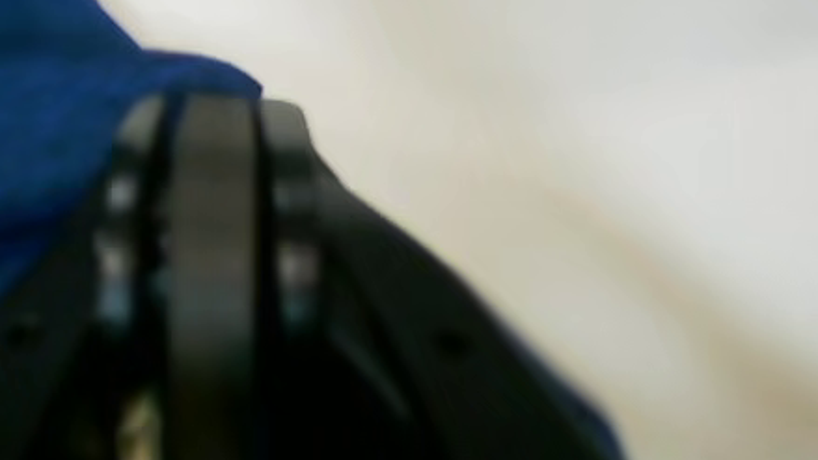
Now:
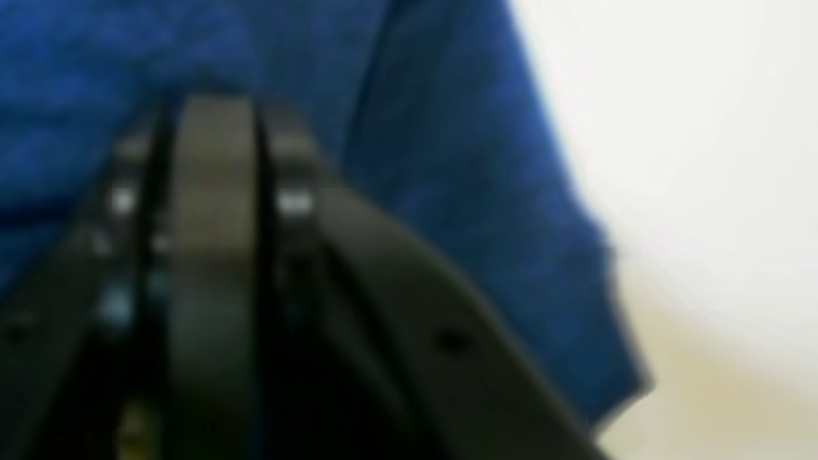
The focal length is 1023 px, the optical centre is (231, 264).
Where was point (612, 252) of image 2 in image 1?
out of view
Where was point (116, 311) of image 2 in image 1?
on the gripper
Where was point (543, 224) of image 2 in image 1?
out of view
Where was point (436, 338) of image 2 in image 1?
on the gripper
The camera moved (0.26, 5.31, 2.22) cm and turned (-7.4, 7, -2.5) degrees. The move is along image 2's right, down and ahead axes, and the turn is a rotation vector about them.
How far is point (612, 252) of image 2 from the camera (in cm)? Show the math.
Match in image 1: out of view, so can't triangulate
Estimated depth ≈ 15.1 cm
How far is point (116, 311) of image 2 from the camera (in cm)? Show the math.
Match in image 1: it moves with the camera, so can't triangulate
Estimated depth ≈ 9.3 cm
